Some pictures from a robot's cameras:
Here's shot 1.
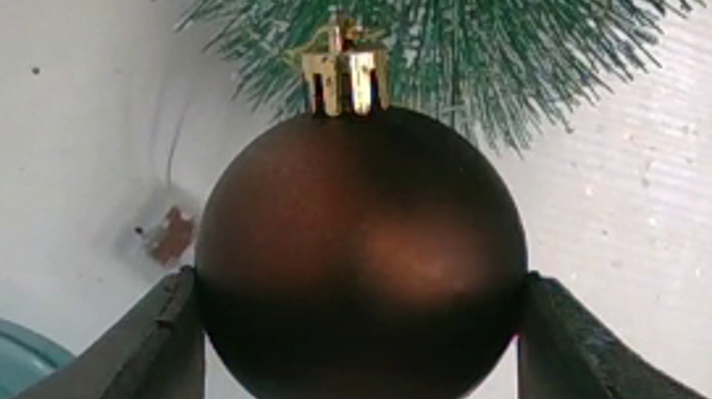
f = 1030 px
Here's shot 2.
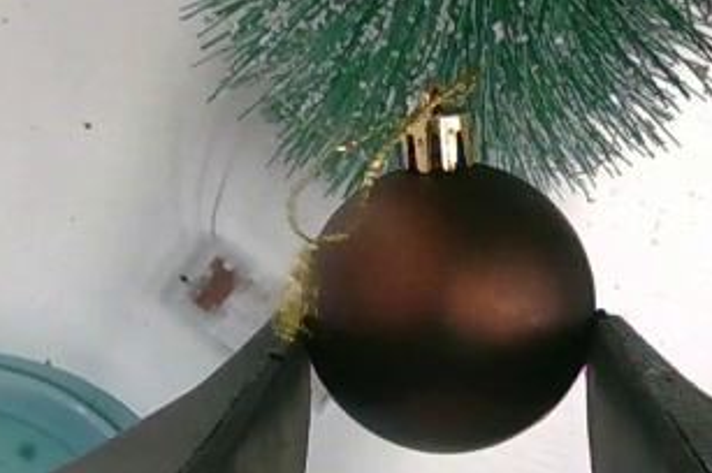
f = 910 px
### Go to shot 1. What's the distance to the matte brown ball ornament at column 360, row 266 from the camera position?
12.9 cm

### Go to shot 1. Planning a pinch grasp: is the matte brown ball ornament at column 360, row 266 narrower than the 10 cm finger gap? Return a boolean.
true

